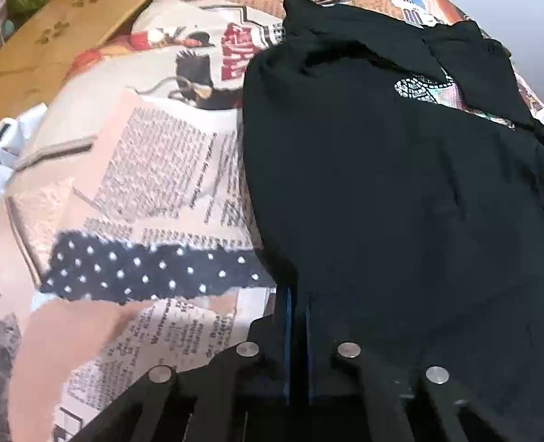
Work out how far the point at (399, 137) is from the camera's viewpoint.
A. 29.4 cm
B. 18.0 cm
B
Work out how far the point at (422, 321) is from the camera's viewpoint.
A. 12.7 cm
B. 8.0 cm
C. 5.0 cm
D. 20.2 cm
A
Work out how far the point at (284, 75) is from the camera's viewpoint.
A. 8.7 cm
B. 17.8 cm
B
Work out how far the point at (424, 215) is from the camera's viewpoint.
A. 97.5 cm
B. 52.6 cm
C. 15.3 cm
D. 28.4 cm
C
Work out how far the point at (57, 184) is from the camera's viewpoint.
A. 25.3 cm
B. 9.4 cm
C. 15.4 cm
C
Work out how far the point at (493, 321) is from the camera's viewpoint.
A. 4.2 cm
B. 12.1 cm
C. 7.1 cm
B
